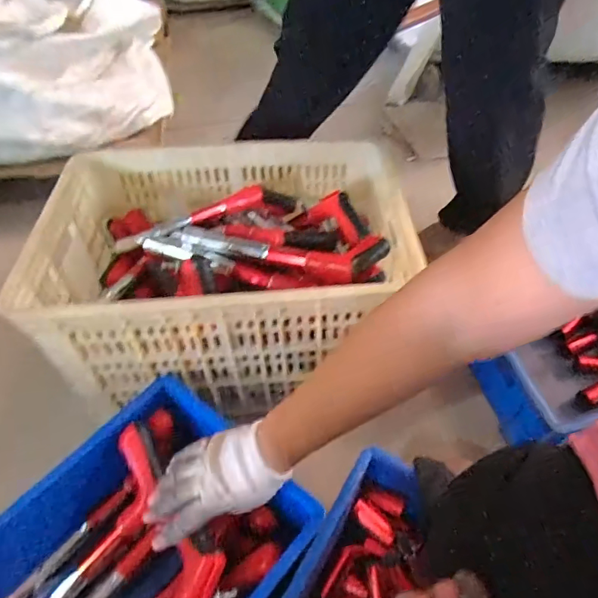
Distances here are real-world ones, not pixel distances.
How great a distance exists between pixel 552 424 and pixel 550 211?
1.565ft

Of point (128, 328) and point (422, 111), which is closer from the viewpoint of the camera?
point (128, 328)

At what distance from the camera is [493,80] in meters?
0.825

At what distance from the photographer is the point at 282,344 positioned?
63.4 centimetres

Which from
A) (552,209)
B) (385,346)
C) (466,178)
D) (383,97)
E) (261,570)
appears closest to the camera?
(552,209)

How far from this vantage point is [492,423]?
2.876ft

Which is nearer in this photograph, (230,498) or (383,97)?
(230,498)

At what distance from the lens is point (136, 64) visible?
1192mm

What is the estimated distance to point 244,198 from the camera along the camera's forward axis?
2.542 feet

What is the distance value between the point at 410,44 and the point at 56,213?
3.816 ft

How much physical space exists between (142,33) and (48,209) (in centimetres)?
84.4

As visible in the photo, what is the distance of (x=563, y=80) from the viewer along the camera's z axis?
144.2 cm

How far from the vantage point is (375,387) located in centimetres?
39.7

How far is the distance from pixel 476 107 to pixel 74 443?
4.208 ft

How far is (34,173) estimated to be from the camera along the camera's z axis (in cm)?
107.2

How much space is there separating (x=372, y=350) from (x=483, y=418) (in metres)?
0.609

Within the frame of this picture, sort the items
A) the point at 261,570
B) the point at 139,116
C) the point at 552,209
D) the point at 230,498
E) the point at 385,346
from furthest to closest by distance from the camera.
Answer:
1. the point at 139,116
2. the point at 261,570
3. the point at 230,498
4. the point at 385,346
5. the point at 552,209

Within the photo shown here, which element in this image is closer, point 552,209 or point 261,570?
point 552,209

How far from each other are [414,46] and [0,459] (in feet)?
5.298

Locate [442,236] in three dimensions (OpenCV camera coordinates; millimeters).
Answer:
(322, -139, 1011)

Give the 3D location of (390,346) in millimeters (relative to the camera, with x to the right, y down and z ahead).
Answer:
(76, 38, 377)

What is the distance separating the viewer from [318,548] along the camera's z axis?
520 mm

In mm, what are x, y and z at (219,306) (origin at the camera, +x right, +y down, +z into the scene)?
(-95, 8, 555)
